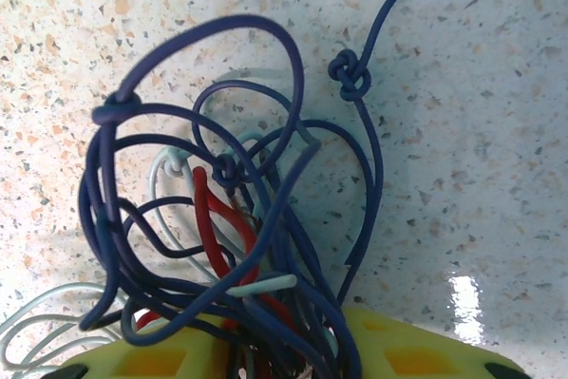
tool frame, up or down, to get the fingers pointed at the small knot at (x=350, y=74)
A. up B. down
A. up
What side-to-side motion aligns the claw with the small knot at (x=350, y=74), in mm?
Right 16mm.
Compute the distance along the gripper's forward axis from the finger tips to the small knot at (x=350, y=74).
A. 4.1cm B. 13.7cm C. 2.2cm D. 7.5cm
C. 2.2cm
